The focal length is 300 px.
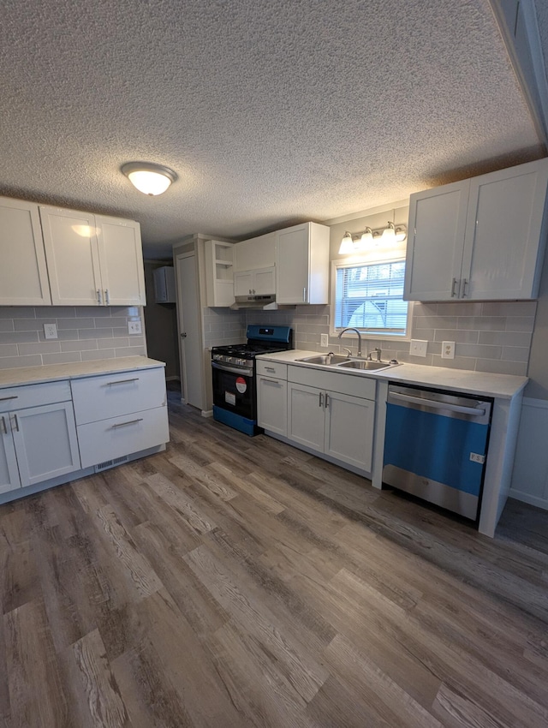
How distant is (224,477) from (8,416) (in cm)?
161

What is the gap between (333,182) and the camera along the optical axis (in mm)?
2170

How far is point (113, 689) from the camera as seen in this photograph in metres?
1.11

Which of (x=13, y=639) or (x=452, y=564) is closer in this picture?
(x=13, y=639)

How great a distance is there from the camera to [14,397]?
6.88ft

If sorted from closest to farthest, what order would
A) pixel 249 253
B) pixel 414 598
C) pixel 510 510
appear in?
pixel 414 598, pixel 510 510, pixel 249 253

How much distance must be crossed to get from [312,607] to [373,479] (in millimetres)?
1139

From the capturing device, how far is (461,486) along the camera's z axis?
1.90 metres

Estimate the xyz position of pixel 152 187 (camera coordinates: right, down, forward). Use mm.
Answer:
(-788, -1145, 1953)

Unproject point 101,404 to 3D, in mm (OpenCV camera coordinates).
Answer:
(-1441, 340, 2508)

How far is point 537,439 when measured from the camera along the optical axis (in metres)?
2.10

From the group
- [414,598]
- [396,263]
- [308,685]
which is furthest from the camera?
[396,263]

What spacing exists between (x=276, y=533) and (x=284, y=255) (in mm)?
2560

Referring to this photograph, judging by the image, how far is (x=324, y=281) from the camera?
314 cm

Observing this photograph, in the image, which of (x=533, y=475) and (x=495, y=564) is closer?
(x=495, y=564)

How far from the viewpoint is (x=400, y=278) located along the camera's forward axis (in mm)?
2680

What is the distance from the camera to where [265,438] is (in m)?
3.26

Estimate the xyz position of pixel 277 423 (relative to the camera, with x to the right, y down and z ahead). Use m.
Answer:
(0.04, 0.61, 3.08)

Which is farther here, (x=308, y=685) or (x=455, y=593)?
(x=455, y=593)

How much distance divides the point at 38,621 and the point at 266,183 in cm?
281

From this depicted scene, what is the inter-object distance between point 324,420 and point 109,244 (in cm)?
250

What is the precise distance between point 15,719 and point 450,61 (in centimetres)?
280

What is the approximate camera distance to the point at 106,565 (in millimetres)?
1658
